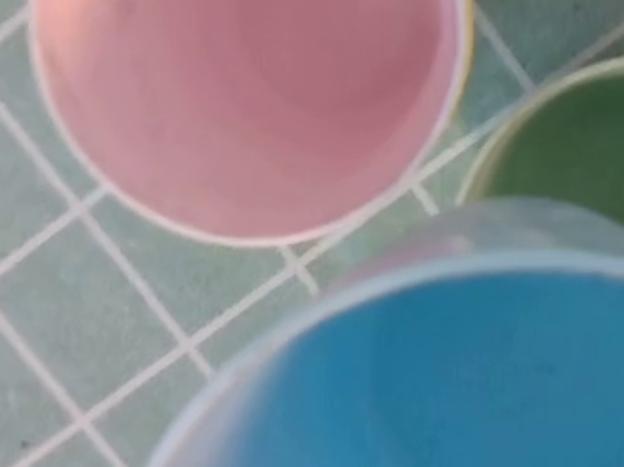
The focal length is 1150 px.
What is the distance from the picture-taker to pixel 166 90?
24.2 cm

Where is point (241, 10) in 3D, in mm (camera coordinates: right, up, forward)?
(-17, 54, 284)

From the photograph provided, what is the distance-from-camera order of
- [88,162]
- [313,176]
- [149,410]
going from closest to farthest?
[88,162]
[313,176]
[149,410]

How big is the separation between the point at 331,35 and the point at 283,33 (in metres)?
0.012

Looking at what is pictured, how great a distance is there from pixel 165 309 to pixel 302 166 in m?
0.083

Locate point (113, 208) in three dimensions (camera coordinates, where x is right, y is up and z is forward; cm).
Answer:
(-5.3, 0.7, 31.5)

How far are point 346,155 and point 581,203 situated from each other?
0.222 ft

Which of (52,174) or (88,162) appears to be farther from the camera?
(52,174)

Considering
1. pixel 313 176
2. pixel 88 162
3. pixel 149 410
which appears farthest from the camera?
pixel 149 410

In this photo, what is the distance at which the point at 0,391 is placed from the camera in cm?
33.5

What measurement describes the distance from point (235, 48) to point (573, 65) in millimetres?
86

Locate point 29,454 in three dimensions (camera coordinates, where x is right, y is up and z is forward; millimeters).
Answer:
(-80, -64, 339)

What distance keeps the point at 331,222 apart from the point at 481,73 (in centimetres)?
10.0

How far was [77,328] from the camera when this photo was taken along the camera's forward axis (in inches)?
12.91

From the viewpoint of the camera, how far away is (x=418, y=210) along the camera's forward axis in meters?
0.305

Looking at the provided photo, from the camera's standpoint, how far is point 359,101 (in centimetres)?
29.0

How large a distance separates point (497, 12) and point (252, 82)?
0.066 m

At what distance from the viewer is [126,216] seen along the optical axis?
0.315 meters

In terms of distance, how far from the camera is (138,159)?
0.224 meters

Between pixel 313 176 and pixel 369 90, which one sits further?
pixel 369 90

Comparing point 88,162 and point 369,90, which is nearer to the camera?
point 88,162

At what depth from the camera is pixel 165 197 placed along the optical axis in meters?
0.221

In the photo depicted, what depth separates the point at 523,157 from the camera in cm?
29.4
